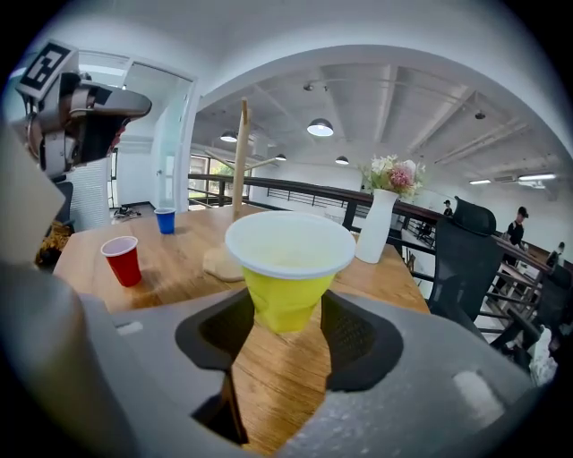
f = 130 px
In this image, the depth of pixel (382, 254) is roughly 46.6cm.
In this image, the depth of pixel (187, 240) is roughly 35.4cm.
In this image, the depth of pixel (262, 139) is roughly 433.8cm.
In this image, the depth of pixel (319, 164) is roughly 636.4cm.
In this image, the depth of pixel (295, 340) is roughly 15.1cm.
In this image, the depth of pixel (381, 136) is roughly 397.5cm.
